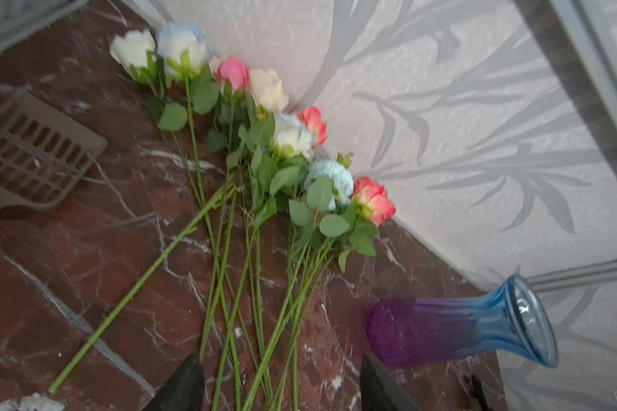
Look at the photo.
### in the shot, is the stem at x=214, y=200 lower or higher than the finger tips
The stem at x=214, y=200 is higher in the shot.

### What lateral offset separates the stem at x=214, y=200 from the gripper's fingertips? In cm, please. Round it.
Looks like 9 centimetres left.

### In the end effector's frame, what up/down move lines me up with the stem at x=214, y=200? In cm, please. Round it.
The gripper should go 6 centimetres down.

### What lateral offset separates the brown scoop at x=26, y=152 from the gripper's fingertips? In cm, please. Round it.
Looks like 26 centimetres left.

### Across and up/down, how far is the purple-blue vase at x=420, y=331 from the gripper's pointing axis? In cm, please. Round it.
It's 21 centimetres right and 23 centimetres down.

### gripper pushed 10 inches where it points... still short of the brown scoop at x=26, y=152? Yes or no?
no

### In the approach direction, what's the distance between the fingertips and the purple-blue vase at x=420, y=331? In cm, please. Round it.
I'd say 22 centimetres.

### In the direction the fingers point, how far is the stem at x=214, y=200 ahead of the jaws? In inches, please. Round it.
Around 11 inches to go.

